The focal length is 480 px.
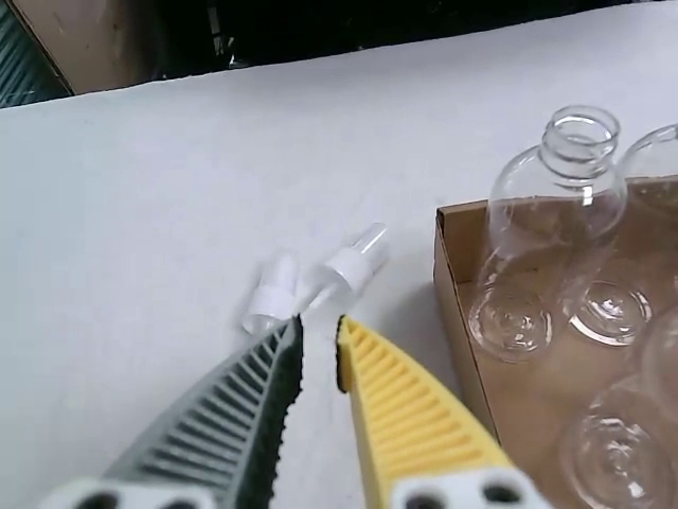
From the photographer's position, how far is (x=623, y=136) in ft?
1.034

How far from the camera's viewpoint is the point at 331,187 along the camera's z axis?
30.8cm

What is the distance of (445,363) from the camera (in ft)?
0.724

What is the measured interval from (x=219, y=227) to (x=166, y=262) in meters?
0.037

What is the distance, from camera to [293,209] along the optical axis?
0.298 m

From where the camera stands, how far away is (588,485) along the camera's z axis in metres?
0.179

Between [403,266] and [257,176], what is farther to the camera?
[257,176]

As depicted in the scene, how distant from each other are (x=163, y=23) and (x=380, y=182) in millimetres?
1355

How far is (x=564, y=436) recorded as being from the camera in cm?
19.1

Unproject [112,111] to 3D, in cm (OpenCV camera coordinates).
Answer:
(-18.5, -11.6, 39.0)

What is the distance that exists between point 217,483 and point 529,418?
158mm

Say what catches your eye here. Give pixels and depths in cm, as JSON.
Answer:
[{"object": "bottle", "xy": [551, 200], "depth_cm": 16.5}]

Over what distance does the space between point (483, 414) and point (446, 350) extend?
0.061 metres

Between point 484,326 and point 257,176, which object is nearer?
point 484,326

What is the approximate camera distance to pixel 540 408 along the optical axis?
200 mm

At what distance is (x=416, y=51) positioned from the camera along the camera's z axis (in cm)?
40.4

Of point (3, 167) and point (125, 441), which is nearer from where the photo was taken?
point (125, 441)

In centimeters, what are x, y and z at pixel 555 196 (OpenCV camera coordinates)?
(7.3, -2.0, 16.3)
